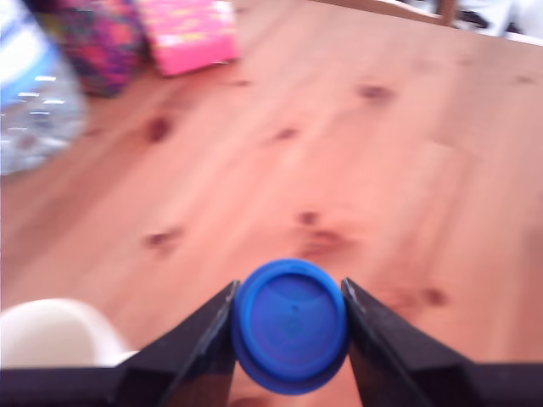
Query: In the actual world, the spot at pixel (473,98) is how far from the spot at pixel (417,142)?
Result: About 8.7 centimetres
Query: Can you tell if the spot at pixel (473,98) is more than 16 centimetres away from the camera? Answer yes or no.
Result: Yes
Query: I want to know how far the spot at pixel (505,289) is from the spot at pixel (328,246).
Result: About 12.5 centimetres
